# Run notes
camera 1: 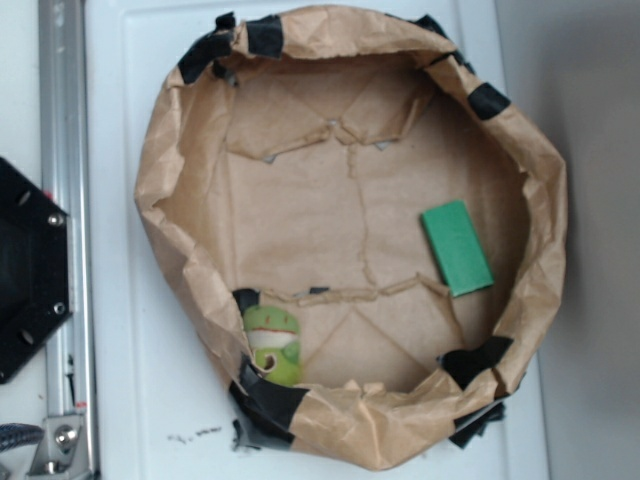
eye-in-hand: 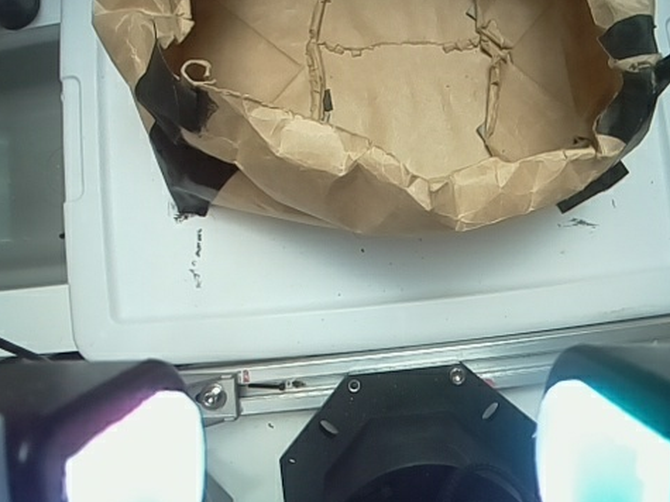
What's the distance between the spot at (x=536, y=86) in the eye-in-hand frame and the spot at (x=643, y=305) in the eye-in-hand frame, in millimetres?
152
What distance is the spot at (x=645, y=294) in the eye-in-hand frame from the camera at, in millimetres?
275
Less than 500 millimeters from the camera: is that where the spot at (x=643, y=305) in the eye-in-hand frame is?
yes
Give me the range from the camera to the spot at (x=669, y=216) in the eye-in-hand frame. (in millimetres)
276
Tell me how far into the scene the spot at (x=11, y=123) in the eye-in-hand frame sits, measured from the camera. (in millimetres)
304
